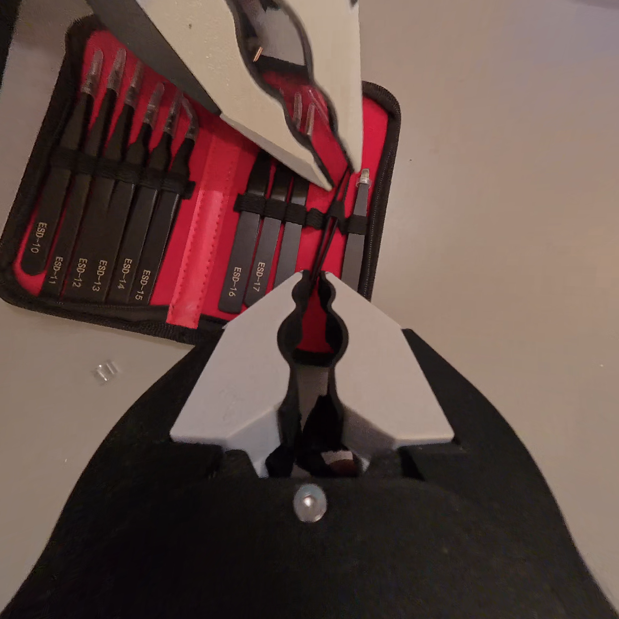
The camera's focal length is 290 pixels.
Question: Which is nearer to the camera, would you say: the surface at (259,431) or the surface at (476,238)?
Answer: The surface at (259,431)

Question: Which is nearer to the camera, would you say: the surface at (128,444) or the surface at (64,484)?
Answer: The surface at (128,444)

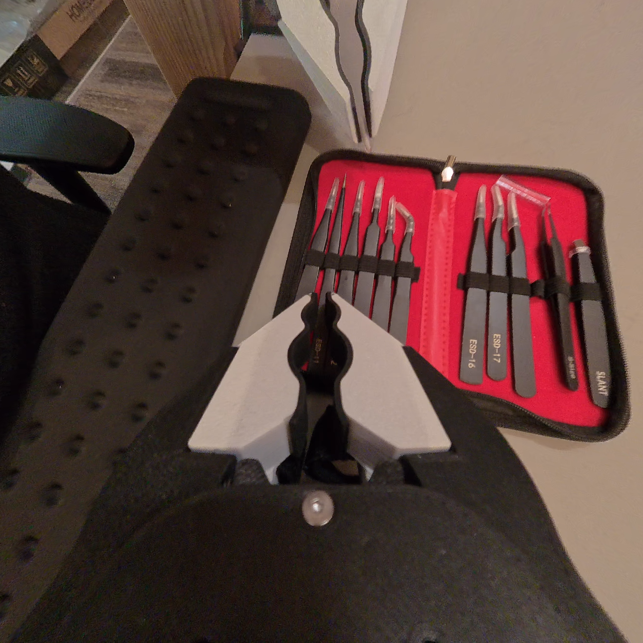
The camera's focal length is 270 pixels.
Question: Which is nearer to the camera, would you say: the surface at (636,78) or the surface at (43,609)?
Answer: The surface at (43,609)

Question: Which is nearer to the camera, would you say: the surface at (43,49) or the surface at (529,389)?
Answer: The surface at (529,389)

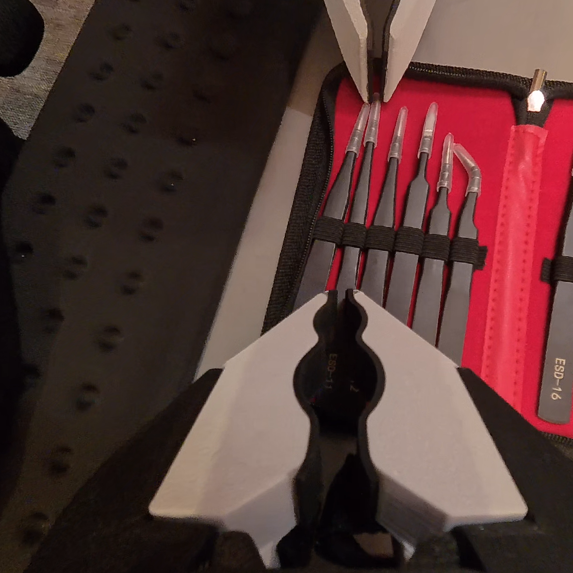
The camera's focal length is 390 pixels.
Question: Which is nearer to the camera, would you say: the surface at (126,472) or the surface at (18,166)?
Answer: The surface at (126,472)

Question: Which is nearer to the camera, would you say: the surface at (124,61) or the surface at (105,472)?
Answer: The surface at (105,472)

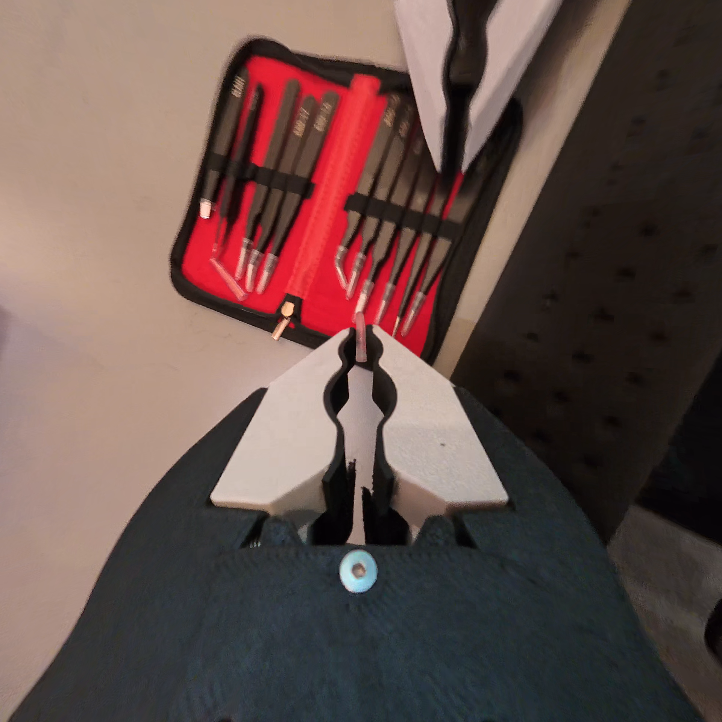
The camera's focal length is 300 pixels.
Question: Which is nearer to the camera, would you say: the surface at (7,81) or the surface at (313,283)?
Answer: The surface at (313,283)

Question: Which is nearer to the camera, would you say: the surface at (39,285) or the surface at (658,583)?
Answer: The surface at (39,285)

